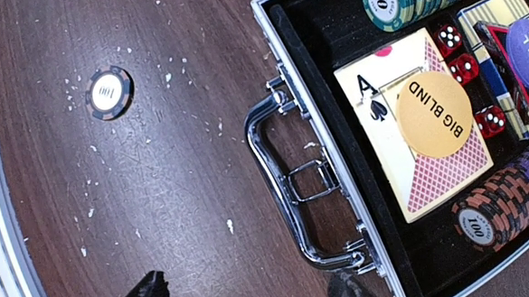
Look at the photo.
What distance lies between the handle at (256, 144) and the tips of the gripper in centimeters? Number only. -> 9.3
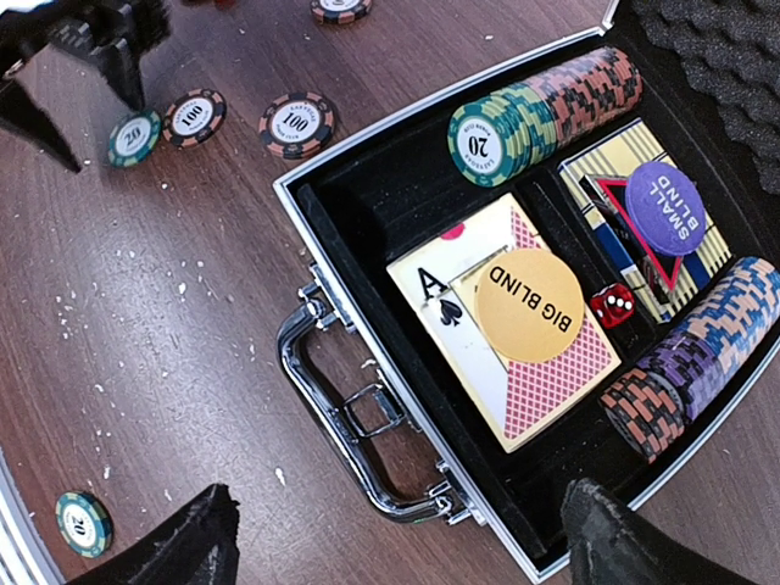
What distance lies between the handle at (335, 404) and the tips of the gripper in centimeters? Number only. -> 9.3
